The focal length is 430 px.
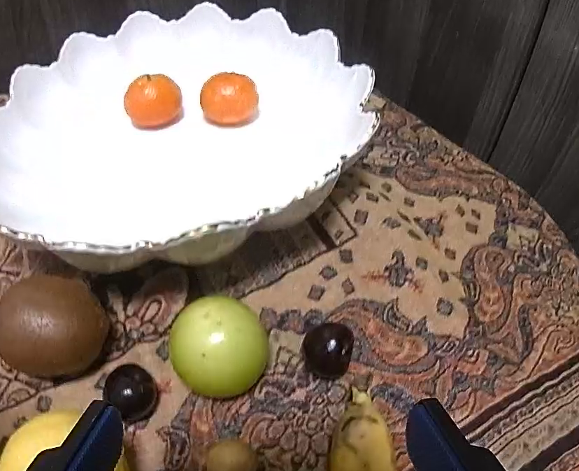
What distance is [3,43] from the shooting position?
0.403m

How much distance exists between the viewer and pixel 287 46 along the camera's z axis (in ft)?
1.121

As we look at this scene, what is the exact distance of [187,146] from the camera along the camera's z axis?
32.2 cm

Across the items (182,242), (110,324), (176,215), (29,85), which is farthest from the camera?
(29,85)

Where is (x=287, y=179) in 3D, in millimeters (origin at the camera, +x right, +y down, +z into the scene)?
(-1, -38, 291)

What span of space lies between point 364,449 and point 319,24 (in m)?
0.529

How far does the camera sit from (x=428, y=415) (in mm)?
99

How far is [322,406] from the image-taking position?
20.5cm

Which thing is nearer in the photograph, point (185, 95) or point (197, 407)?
point (197, 407)

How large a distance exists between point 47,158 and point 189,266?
15.4 cm

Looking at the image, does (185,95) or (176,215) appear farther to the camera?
(185,95)

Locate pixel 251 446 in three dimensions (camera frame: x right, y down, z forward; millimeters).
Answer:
(-16, 94, 177)

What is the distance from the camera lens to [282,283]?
9.92 inches

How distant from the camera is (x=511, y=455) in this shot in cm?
18.6

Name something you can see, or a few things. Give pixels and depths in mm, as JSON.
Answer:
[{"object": "patterned cloth", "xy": [468, 294], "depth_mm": 249}, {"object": "white scalloped bowl", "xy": [27, 197], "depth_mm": 257}]

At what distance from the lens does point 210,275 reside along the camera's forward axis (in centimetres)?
25.4

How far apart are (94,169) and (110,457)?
256 mm

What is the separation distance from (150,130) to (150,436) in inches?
9.37
